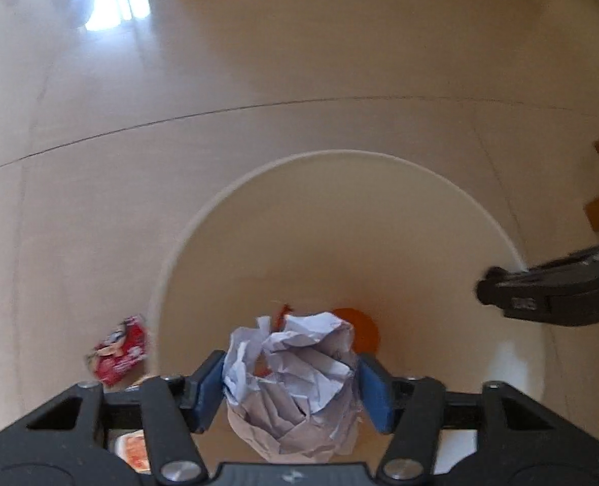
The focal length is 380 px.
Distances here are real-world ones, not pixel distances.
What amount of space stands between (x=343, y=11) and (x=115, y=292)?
27.59 inches

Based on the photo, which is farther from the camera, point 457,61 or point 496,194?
point 457,61

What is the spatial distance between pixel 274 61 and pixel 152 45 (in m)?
0.241

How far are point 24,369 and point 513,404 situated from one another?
1.833 ft

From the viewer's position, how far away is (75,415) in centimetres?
8.0

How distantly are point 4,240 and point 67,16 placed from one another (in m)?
0.558

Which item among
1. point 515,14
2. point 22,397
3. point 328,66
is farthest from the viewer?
point 515,14

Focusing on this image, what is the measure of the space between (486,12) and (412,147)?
2.041ft

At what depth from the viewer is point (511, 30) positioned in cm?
78.4

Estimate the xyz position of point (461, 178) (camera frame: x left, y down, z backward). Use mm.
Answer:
(-256, -106, -561)

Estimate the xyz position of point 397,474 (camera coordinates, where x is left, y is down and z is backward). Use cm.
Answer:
(-1.8, 4.1, -5.8)

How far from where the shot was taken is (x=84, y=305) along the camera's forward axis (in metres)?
0.448

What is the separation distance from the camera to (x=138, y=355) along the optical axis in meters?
0.399

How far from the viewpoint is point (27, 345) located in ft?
1.371

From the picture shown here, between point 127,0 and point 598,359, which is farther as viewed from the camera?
point 127,0

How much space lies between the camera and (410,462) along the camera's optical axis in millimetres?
61

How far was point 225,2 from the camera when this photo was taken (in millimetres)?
687

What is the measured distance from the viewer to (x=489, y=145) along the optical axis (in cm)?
59.6

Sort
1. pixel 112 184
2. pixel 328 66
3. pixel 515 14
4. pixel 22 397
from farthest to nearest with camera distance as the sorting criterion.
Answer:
pixel 515 14 → pixel 328 66 → pixel 112 184 → pixel 22 397

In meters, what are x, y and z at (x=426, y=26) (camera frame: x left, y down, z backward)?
(-0.284, -0.494, -0.724)

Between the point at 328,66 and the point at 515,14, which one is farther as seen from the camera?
the point at 515,14

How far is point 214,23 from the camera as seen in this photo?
657 millimetres

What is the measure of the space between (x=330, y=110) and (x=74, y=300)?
1.582ft
